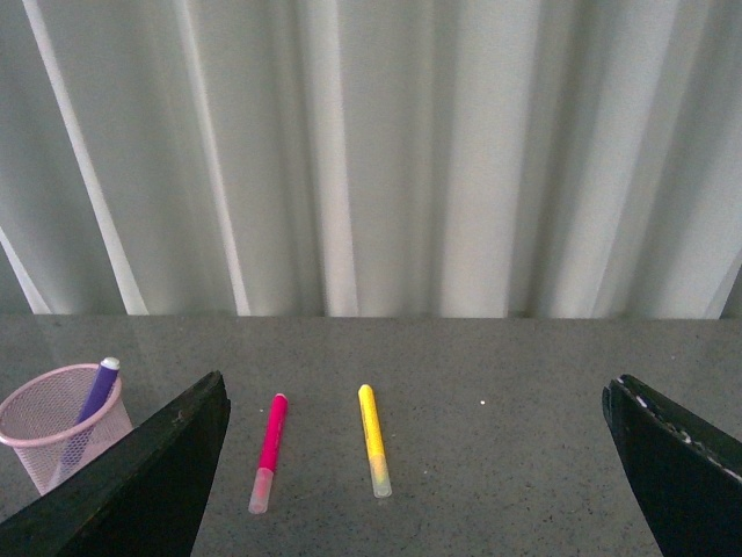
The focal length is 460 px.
To bring the tool in line with the pink pen, nudge it left.
The distance between the lens and the pink pen is 17.3 inches.
The gripper, to aim squarely at the pink pen, must move in the image down.
